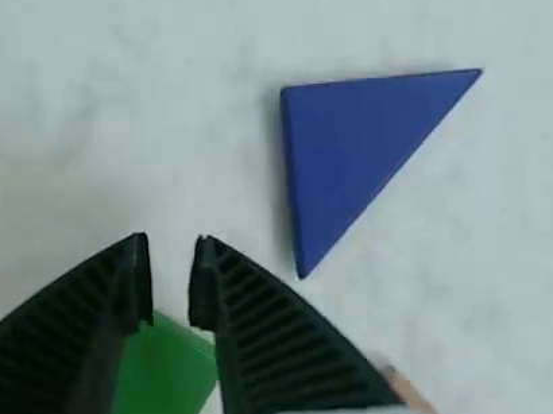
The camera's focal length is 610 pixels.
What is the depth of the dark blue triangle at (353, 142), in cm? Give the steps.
Physical size: about 3.3 cm
Opposite edges: (289, 86), (393, 176)
Apparent size = sqrt((393 - 289)^2 + (176 - 86)^2) = 138 px
Depth = focal length * physical size / apparent size = 610 * 3.3 / 138 = 14.6 cm
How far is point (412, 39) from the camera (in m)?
0.15
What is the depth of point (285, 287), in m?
0.11
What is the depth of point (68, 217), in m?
0.16
